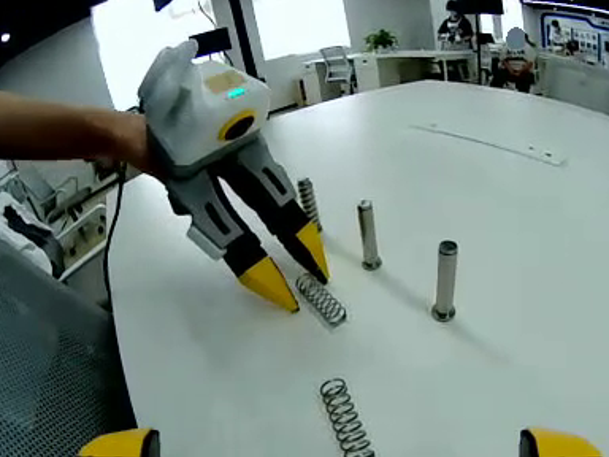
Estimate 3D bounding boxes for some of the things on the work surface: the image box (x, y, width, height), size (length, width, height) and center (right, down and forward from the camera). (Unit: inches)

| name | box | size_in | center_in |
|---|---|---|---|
| metal pin | [431, 241, 27, 81] | [0.5, 0.5, 2.2] | [3.5, 1.4, 7.8] |

